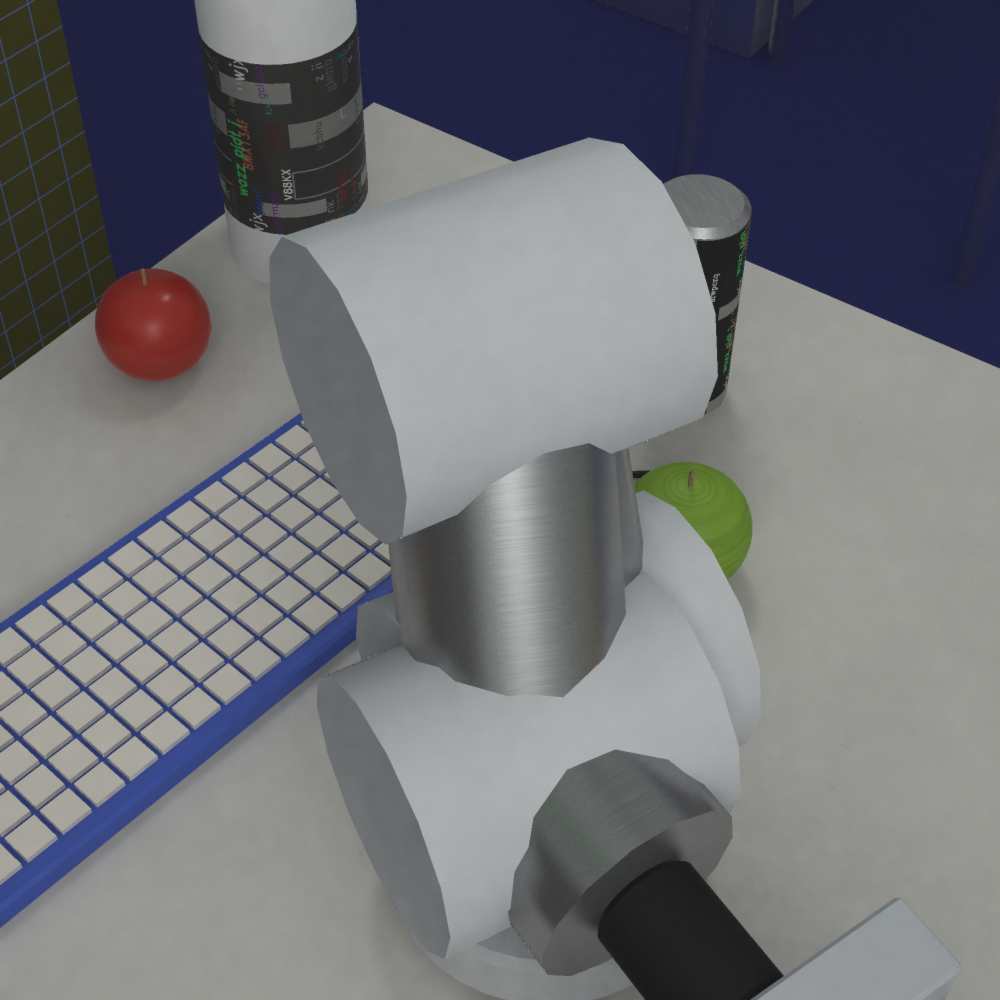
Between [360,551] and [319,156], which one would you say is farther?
[319,156]

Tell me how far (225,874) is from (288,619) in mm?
133

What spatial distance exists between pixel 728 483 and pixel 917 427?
165 millimetres

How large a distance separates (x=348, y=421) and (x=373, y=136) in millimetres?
604

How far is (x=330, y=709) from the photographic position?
1.995 ft

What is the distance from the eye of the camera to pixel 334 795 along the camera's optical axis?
76.8 cm

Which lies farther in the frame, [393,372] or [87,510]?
[87,510]

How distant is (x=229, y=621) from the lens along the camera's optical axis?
816 millimetres

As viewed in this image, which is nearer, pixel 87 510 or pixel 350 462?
pixel 350 462

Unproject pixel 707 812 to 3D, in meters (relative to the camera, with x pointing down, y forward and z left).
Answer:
(0.105, 0.564, -0.070)

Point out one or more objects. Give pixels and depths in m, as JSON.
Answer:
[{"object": "keyboard", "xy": [171, 651], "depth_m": 0.803}]

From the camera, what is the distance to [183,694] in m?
0.788

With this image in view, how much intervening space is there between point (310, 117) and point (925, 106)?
1.650 metres

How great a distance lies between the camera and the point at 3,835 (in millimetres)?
737

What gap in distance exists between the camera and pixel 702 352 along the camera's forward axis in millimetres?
559

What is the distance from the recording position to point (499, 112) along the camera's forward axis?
2.364m

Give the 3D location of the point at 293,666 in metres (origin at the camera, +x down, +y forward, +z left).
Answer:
(0.080, 0.801, 0.099)

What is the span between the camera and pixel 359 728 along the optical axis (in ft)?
1.885
